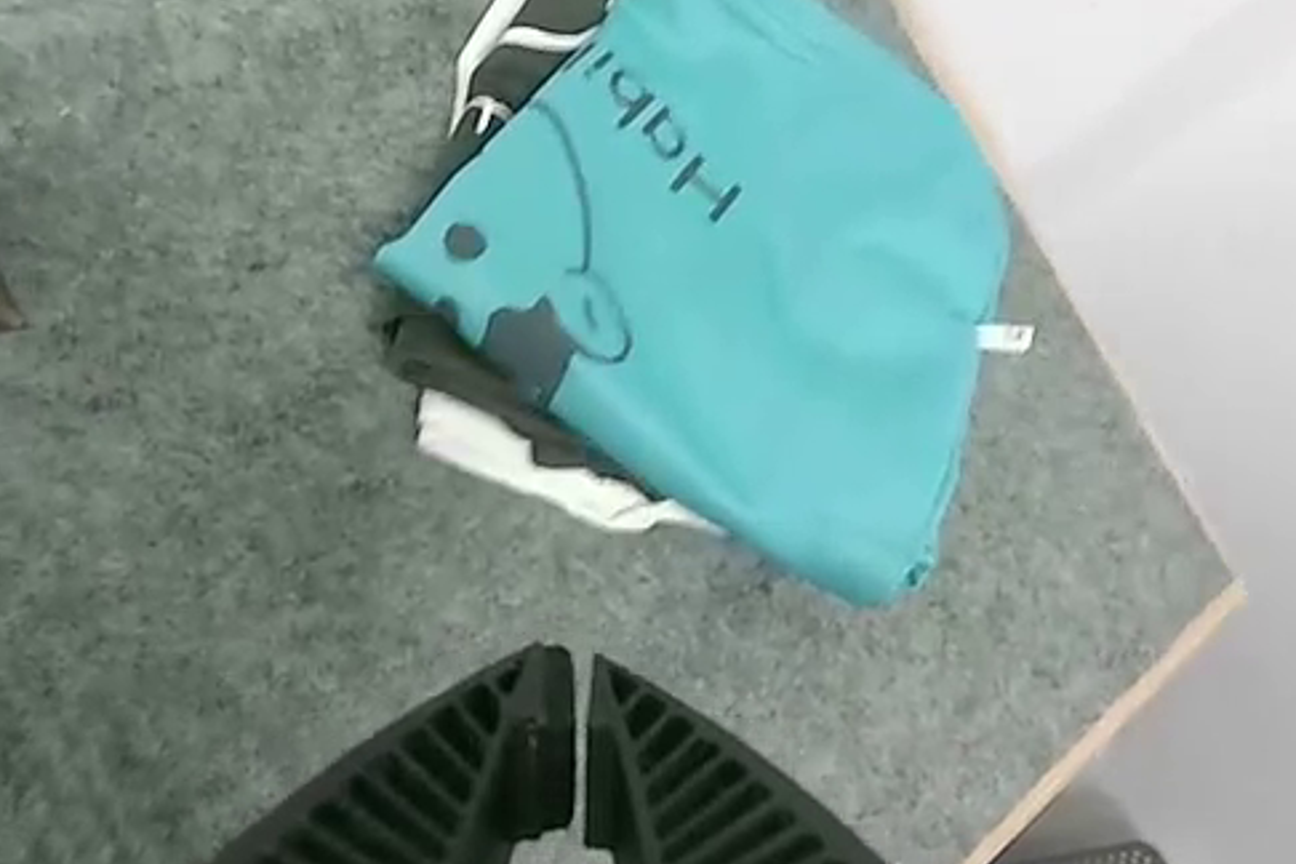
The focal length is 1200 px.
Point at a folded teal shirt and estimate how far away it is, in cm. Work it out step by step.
Location: (764, 297)
Edges: (547, 85), (964, 442)
Size in pixels = √((964 - 547)² + (442 - 85)²) = 549 px
Physical size ≈ 14.3 cm
Depth = focal length · physical size / size in pixels = 1200 · 14.3 / 549 = 31.3 cm
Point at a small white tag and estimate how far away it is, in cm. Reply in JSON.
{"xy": [1004, 340], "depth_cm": 32.3}
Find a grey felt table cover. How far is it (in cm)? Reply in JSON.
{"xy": [180, 537], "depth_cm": 26.8}
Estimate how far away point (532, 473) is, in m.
0.314
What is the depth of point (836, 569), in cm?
29.5
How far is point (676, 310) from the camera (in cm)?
29.9
